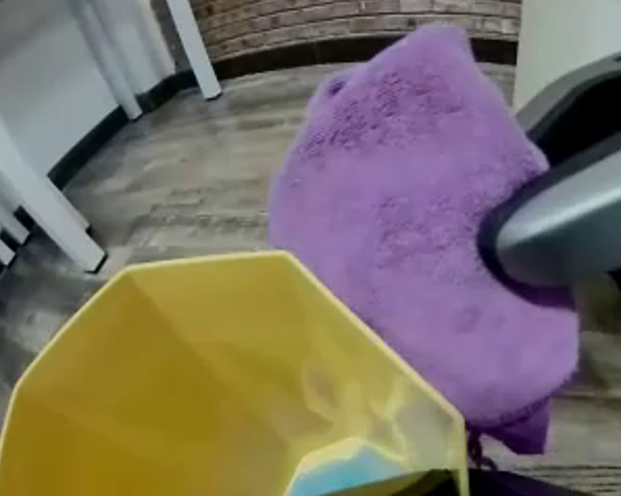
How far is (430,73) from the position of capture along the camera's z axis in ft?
0.312

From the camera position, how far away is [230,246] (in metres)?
0.640

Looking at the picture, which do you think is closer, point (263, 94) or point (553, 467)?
point (553, 467)

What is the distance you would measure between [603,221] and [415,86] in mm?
72

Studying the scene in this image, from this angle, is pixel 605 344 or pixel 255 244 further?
pixel 255 244

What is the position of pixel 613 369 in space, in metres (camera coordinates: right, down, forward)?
(0.368, 0.143, 0.246)

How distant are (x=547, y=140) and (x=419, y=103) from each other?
51 millimetres

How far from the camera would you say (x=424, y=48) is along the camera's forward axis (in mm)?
95

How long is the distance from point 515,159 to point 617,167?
0.032 metres

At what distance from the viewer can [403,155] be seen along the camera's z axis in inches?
4.01

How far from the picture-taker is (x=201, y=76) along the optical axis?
1275mm

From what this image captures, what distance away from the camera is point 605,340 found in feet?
0.901

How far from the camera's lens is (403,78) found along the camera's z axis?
3.87 inches

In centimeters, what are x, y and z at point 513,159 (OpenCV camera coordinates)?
(6.0, -3.1, 8.5)

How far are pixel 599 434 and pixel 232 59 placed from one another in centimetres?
175.1

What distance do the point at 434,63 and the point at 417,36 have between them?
12 millimetres

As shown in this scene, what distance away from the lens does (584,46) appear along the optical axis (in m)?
0.414

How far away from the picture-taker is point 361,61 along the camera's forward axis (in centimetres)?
122.4

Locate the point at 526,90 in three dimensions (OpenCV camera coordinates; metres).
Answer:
(0.467, -0.413, 0.622)

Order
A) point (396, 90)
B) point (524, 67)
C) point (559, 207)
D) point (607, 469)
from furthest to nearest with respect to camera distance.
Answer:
1. point (524, 67)
2. point (607, 469)
3. point (396, 90)
4. point (559, 207)

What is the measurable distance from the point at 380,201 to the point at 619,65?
127mm

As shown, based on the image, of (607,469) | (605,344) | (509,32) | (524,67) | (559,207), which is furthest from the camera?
(509,32)

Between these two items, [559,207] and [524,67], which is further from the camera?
[524,67]
